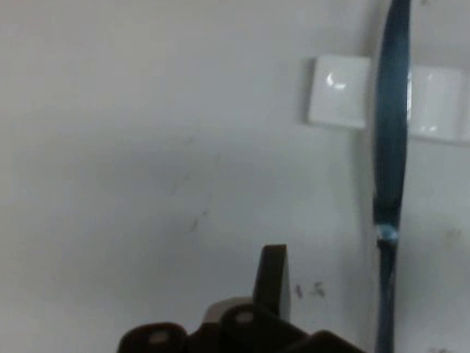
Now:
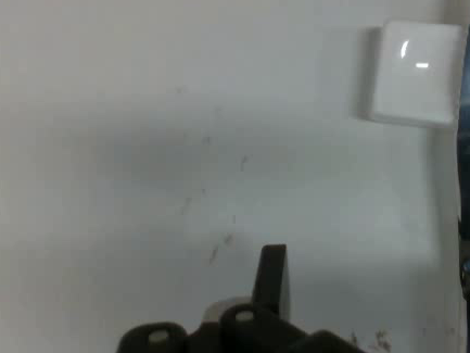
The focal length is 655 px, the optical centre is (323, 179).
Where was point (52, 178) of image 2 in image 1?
[69, 170]
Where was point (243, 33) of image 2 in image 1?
[216, 60]
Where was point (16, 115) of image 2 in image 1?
[42, 121]
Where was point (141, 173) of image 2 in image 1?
[138, 165]
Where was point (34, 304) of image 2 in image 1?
[54, 266]
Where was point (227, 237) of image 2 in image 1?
[202, 214]
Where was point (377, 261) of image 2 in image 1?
[314, 231]
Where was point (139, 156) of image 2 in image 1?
[136, 153]
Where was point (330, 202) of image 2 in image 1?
[280, 188]
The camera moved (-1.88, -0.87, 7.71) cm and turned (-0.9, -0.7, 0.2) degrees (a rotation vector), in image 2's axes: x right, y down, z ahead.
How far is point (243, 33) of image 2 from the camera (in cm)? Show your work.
Match in image 1: (216, 60)
Lens distortion: small
Corrected for the turn = (216, 60) rotated by (0.9, 0.7, -0.2) degrees = (223, 50)
Disparity in x = 223 − 243 = -20 px
Pixels from centre = 223 − 323 = -100 px
Depth = (focal length × move right − pixels from centre × move ahead) / disparity = (655 × (-1.88) − (-100) × 7.71) / (-20) = (-1231.4 − (-771)) / (-20) = -460.4 / (-20) = 23.0 cm
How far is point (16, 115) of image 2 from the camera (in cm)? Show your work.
Match in image 1: (42, 121)
Lens distortion: small
Corrected for the turn = (42, 121) rotated by (0.9, 0.7, -0.2) degrees = (51, 112)
Disparity in x = 51 − 16 = 35 px
Pixels from centre = 51 − 323 = -272 px
Depth = (focal length × move right − pixels from centre × move ahead) / disparity = (655 × (-1.88) − (-272) × 7.71) / 35 = (-1231.4 − (-2097.12)) / 35 = 865.72 / 35 = 24.7 cm
